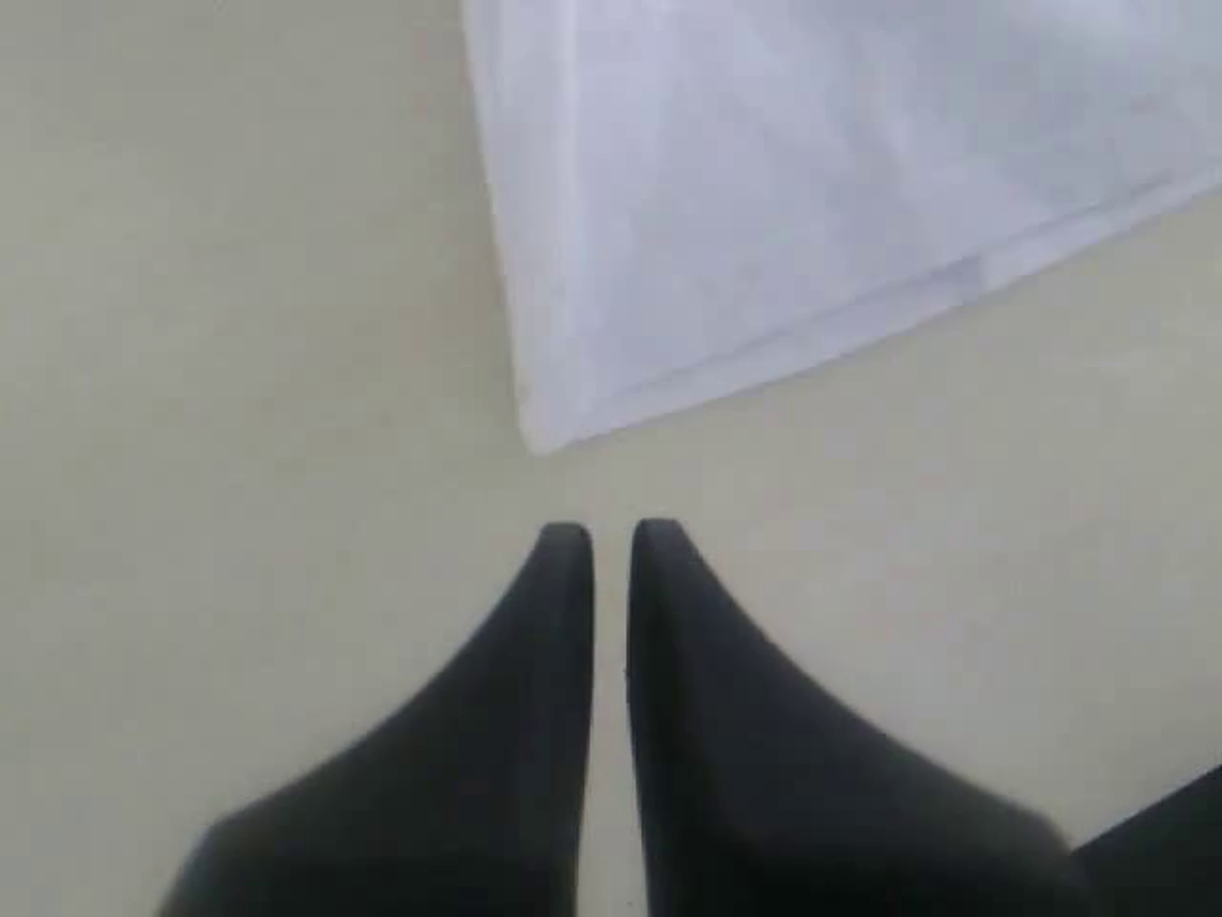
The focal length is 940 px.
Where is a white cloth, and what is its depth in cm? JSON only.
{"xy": [745, 190], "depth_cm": 20.7}
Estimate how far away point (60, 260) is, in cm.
18.2
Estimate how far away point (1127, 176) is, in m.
0.227
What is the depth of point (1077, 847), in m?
0.251
